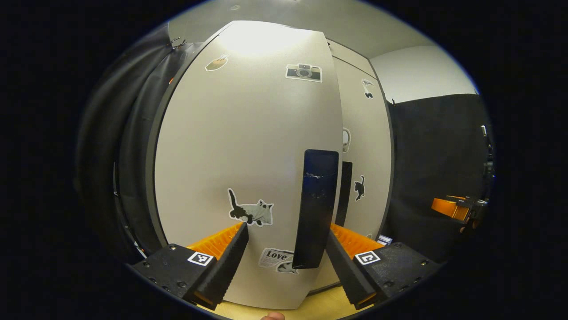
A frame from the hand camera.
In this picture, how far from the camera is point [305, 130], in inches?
5.7 inches
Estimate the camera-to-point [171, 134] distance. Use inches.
5.2 inches
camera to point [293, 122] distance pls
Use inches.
5.7 inches
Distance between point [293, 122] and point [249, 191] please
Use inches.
3.7 inches
